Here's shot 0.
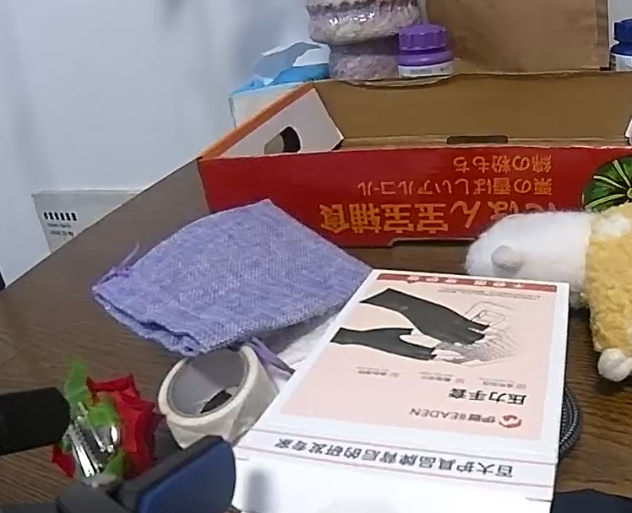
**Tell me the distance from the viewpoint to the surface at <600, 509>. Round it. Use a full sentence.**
Measured from the camera, the surface at <600, 509> is 7 in away.

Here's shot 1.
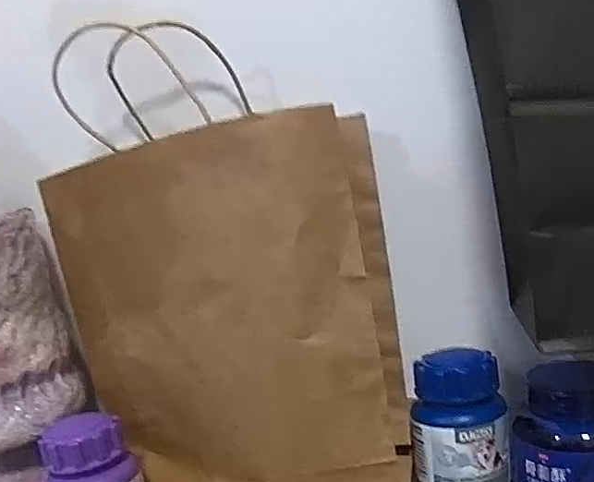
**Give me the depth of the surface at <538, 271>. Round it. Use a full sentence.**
Along the camera's viewing axis, the surface at <538, 271> is 13 in out.

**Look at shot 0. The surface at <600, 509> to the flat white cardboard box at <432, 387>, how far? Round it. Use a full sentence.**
The Euclidean distance from the surface at <600, 509> to the flat white cardboard box at <432, 387> measures 3 in.

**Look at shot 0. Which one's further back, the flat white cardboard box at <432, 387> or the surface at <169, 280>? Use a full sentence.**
Ranking the flat white cardboard box at <432, 387> and the surface at <169, 280> by depth, the farther comes out as the surface at <169, 280>.

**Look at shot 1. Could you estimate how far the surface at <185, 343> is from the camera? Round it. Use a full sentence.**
Looking through the camera, the surface at <185, 343> is about 16 in away.

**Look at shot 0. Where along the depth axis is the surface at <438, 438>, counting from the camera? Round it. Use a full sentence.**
The picture puts the surface at <438, 438> at a depth of 7 in.

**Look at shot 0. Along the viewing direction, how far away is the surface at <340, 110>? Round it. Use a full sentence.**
The depth of the surface at <340, 110> is 25 in.

